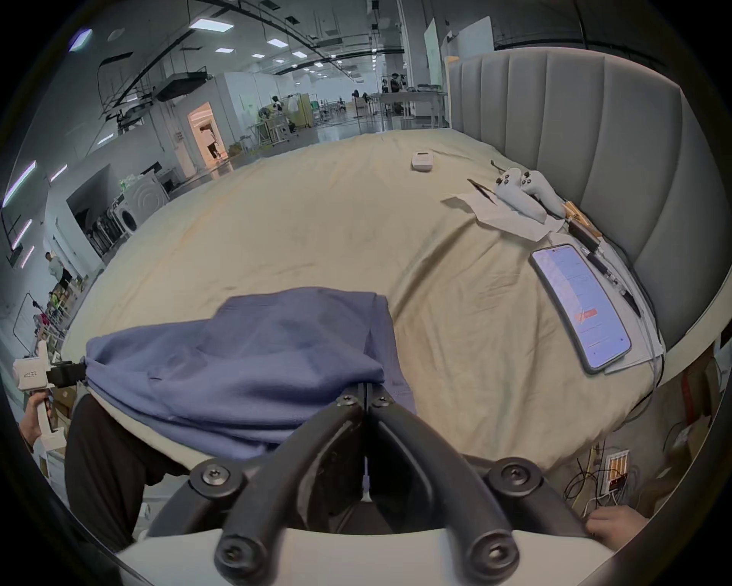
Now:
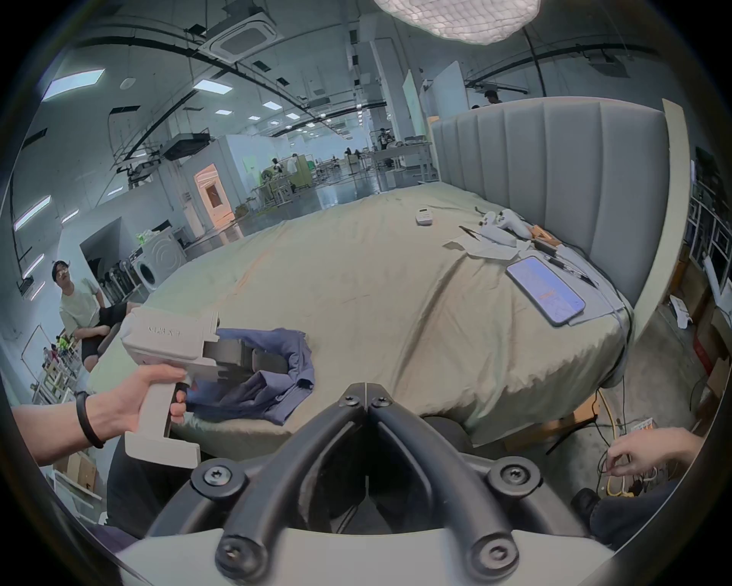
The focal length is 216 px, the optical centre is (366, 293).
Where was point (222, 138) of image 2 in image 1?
[220, 75]
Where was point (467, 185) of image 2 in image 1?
[483, 137]
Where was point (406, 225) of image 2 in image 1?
[397, 169]
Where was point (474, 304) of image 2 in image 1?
[476, 309]
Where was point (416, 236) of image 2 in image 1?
[407, 184]
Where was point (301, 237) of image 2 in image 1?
[269, 177]
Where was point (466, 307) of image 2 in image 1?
[463, 313]
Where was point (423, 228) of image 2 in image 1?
[419, 174]
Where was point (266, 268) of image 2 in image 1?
[218, 215]
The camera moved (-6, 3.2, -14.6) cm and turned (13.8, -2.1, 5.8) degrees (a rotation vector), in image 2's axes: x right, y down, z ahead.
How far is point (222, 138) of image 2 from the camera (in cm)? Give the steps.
Same point in image 1: (220, 75)
Lens distortion: too large to triangulate
Depth ≈ 458.2 cm
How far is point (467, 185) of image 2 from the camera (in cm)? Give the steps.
Same point in image 1: (483, 137)
Lens distortion: too large to triangulate
Depth ≈ 79.8 cm
